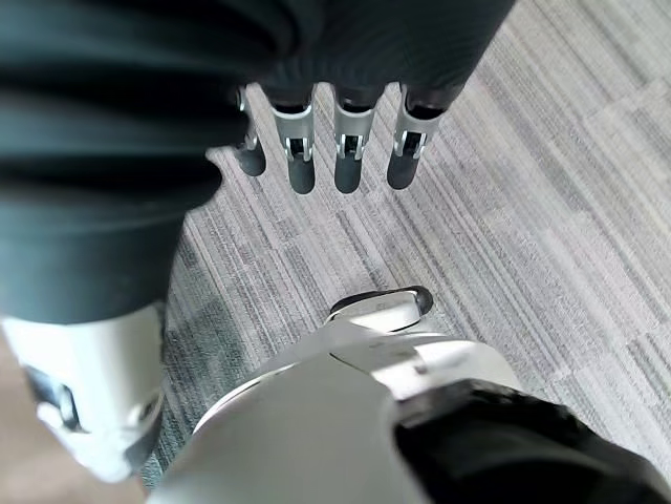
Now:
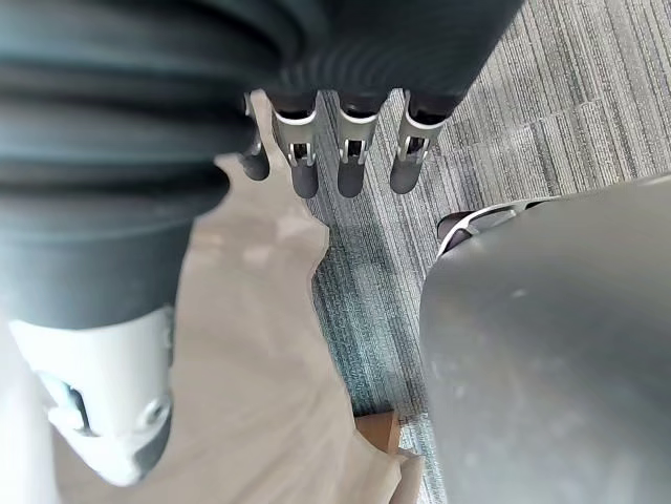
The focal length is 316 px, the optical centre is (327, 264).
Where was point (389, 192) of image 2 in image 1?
[237, 285]
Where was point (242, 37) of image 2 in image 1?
on the gripper
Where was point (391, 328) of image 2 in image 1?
hidden
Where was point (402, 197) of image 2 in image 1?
[250, 288]
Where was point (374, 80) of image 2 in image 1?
on the gripper
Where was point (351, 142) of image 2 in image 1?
on the gripper
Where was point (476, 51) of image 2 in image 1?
on the gripper
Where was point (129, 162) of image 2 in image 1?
on the gripper
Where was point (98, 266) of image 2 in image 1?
on the gripper
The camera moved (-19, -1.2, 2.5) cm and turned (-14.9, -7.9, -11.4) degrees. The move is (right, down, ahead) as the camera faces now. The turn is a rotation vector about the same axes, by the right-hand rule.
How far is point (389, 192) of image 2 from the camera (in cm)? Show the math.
In image 1: (237, 285)
Lens distortion: small
Corrected for the turn = (237, 285) rotated by (14.9, 7.9, 11.4) degrees = (287, 189)
Parallax in x = 287 - 389 = -102 px
Pixels from centre = 287 - 327 = -40 px
Depth = (focal length * move right - pixels from centre * move ahead) / parallax = (316 * (-19) - (-40) * 2.5) / (-102) = (-6004 - (-100)) / (-102) = -5904 / (-102) = 57.9 cm
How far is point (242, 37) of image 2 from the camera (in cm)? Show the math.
In image 1: it moves with the camera, so can't triangulate
Depth by eye ≈ 4.5 cm
